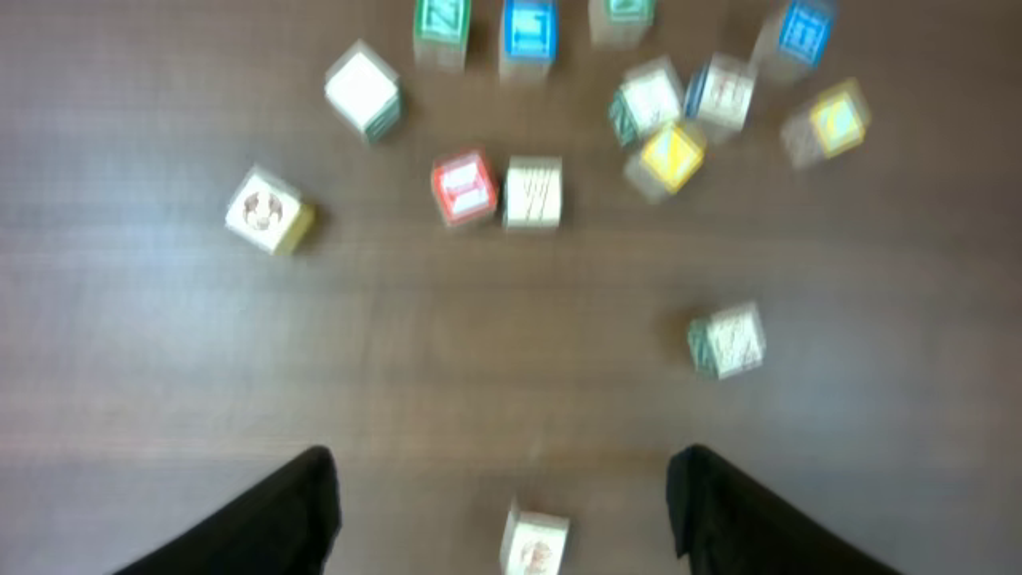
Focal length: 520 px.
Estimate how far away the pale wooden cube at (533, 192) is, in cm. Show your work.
True span: about 3.2 cm
Edges: (505, 192), (561, 192)
Span in pixels = 561 - 505 = 56 px
Distance from the camera = focal length * true span / span in pixels = 520 * 3.2 / 56 = 29.7 cm
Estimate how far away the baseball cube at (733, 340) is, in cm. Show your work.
True span: about 4.4 cm
Edges: (691, 355), (762, 331)
Span in pixels = sqrt((762 - 691)^2 + (355 - 331)^2) = 75 px
Distance from the camera = focal length * true span / span in pixels = 520 * 4.4 / 75 = 30.5 cm
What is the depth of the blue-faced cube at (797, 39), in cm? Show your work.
True span: about 3.9 cm
Edges: (764, 28), (825, 49)
Span in pixels = sqrt((825 - 764)^2 + (49 - 28)^2) = 65 px
Distance from the camera = focal length * true span / span in pixels = 520 * 3.9 / 65 = 31.2 cm
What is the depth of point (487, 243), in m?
0.317
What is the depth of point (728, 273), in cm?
33.4
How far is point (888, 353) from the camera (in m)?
0.345
